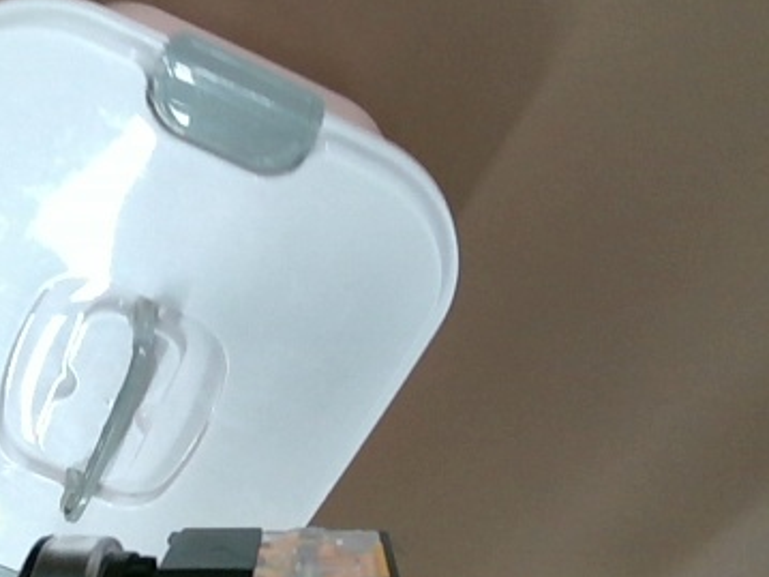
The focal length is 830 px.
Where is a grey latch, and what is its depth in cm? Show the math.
Pixel: (221, 101)
Endpoints: (152, 69), (313, 145)
Size in the image = sqrt((313 - 152)**2 + (145 - 69)**2) = 178 px
Physical size ~ 6.6 cm
Distance = focal length * physical size / size in the image = 830 * 6.6 / 178 = 30.8 cm
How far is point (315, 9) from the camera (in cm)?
44.1
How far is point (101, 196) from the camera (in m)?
0.340
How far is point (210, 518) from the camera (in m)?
0.429
